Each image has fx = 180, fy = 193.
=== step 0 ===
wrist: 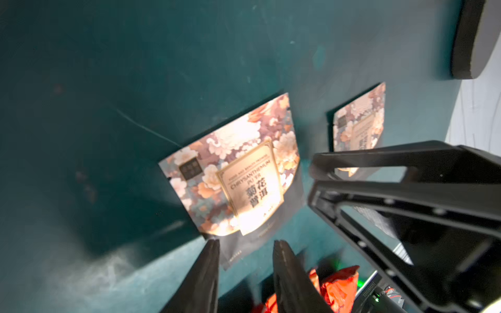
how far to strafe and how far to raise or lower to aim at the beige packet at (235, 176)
0.7 cm to the left; 3.0 cm up

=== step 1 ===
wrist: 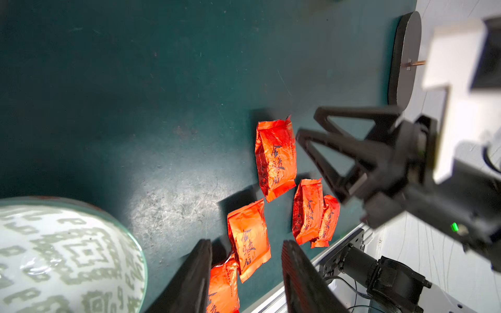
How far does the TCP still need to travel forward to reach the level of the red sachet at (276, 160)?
11.3 cm

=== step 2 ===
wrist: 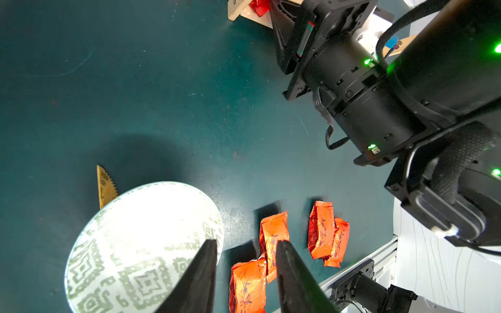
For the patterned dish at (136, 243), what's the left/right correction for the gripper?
11.2 cm to the left

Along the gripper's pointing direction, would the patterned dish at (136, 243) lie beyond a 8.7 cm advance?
no

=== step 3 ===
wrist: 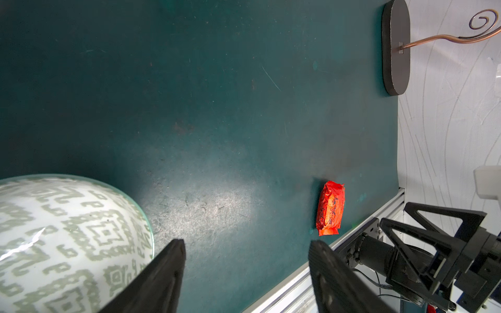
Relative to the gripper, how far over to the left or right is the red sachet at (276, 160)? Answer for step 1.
3.2 cm to the right

